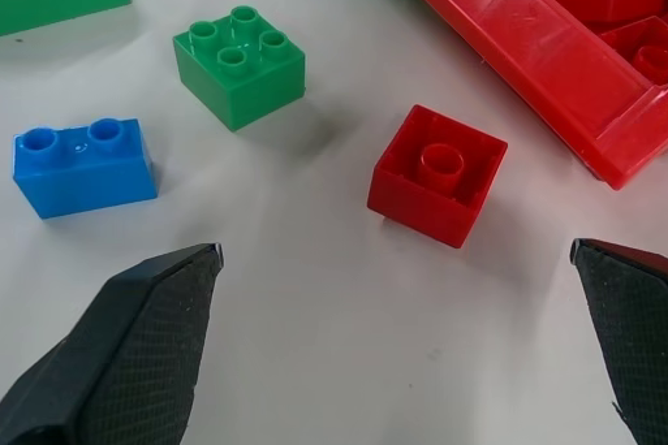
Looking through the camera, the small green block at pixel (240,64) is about 6 in away.
